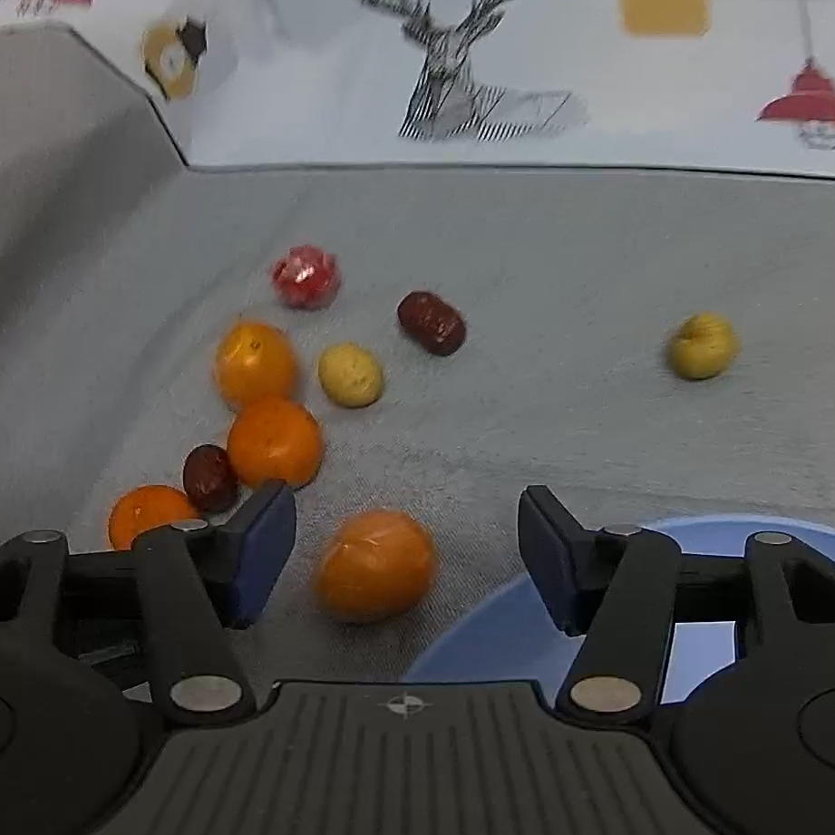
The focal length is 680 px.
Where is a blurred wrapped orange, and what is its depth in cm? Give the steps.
Location: (375, 566)
Opposite edges: (315, 566), (438, 566)
Size in the image = 438 - 315 = 123 px
Real size ~ 4.0 cm
Distance from the camera = focal length * real size / size in the image = 680 * 4.0 / 123 = 22.1 cm
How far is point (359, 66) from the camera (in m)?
0.485
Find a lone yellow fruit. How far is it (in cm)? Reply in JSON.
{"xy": [702, 346], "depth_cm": 25.0}
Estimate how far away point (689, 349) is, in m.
0.254
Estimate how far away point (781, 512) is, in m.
0.208
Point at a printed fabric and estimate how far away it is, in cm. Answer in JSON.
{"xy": [732, 31], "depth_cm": 37.9}
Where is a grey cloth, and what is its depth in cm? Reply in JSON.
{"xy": [686, 276], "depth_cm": 29.8}
